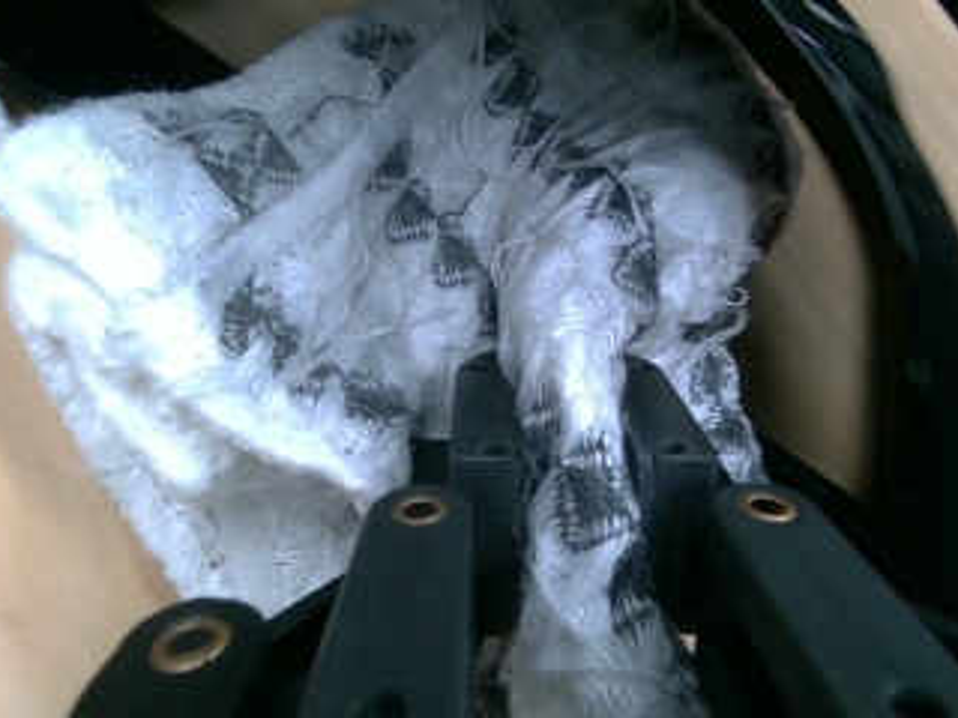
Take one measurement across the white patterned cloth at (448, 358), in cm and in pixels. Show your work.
Actual span ≈ 9.5 cm
Endpoints: (34, 358), (731, 358)
Span in the image = 731 - 34 = 697 px
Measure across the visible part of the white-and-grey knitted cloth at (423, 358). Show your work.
Actual span ≈ 9.5 cm
Endpoints: (34, 358), (731, 358)
Span in the image = 731 - 34 = 697 px
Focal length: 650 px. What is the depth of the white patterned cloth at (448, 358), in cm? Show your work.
Depth = focal length * actual span / span in the image = 650 * 9.5 / 697 = 8.9 cm
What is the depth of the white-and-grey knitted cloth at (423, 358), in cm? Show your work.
Depth = focal length * actual span / span in the image = 650 * 9.5 / 697 = 8.9 cm
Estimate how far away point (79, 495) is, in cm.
8.8
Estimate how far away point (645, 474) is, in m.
0.076
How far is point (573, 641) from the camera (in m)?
0.069
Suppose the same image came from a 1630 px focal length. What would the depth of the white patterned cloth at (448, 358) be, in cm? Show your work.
Depth = focal length * actual span / span in the image = 1630 * 9.5 / 697 = 22.2 cm
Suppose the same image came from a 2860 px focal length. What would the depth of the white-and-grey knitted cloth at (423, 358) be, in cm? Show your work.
Depth = focal length * actual span / span in the image = 2860 * 9.5 / 697 = 39.0 cm
